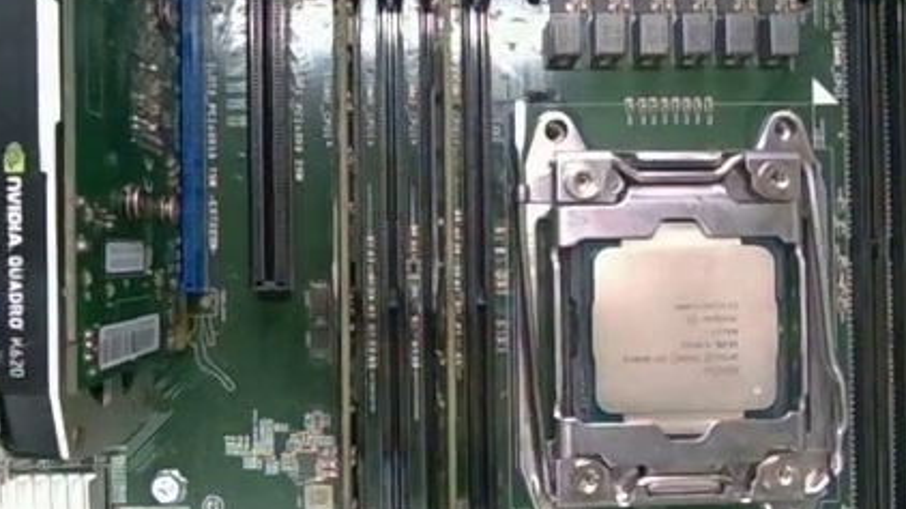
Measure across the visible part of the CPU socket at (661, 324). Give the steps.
Physical size ≈ 7.6 cm
Opposite edges: (516, 324), (831, 324)
Size in the image = 831 - 516 = 315 px
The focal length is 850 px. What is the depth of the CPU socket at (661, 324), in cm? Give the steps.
Distance = focal length × physical size / size in the image = 850 × 7.6 / 315 = 20.5 cm
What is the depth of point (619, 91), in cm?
20.4
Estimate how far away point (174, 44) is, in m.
0.19
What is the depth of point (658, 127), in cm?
20.4
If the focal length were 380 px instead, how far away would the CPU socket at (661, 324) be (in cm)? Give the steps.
Distance = focal length × physical size / size in the image = 380 × 7.6 / 315 = 9.2 cm
